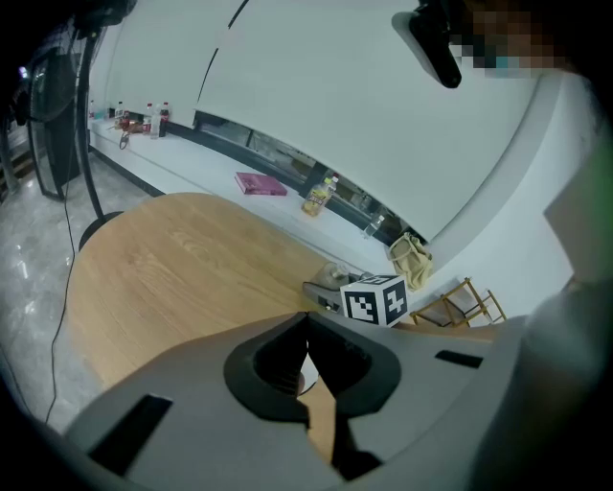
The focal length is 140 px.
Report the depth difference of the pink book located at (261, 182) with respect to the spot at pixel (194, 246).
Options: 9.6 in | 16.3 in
16.3 in
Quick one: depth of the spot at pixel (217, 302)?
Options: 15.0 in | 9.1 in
9.1 in
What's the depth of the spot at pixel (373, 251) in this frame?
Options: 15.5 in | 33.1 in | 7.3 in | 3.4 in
33.1 in
